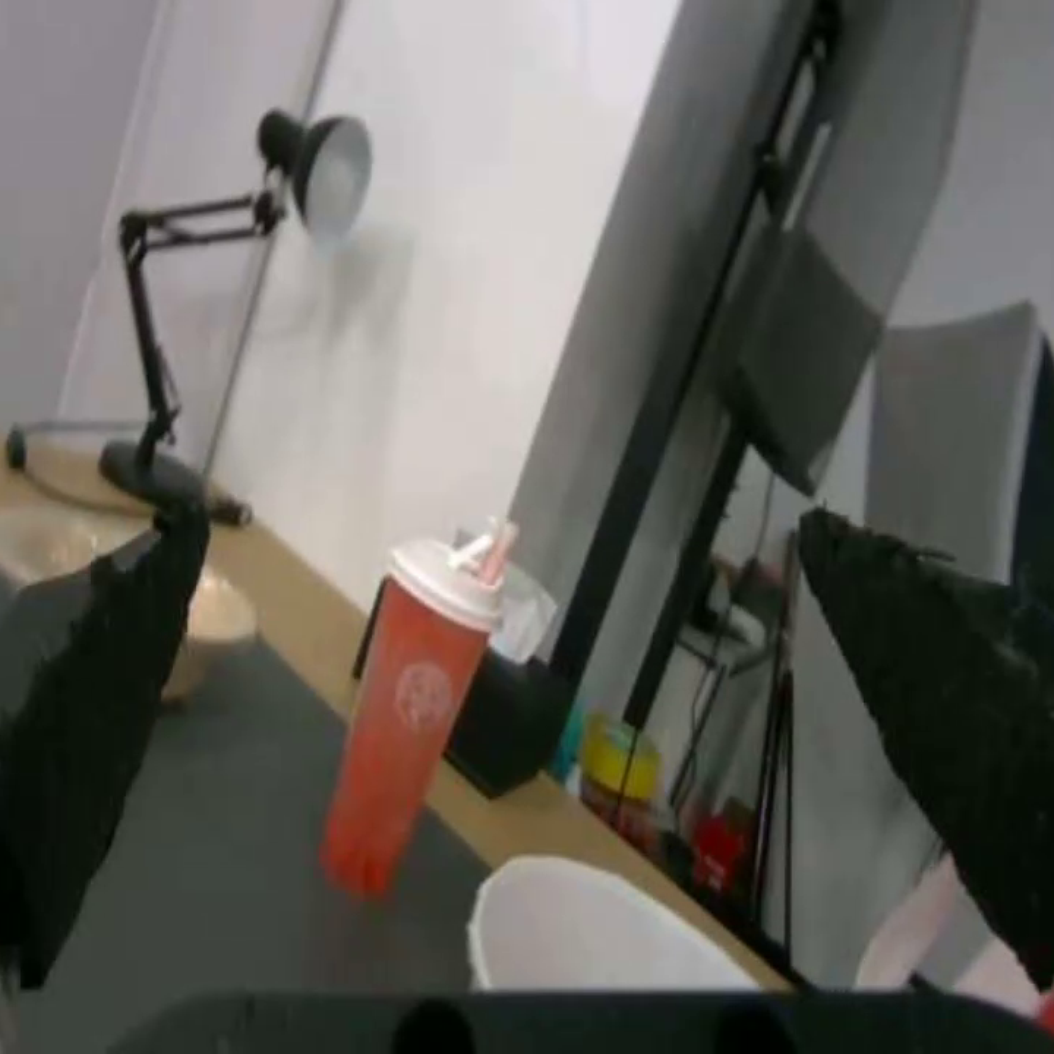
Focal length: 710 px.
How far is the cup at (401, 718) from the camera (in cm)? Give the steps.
Physical size ≈ 6.7 cm
Endpoints: (356, 707), (450, 730)
Size in the image = √((450 − 356)² + (730 − 707)²) = 97 px
Distance from the camera = focal length × physical size / size in the image = 710 × 6.7 / 97 = 49.0 cm
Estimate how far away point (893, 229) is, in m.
1.097
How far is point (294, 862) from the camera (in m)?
0.520
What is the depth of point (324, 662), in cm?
81.3
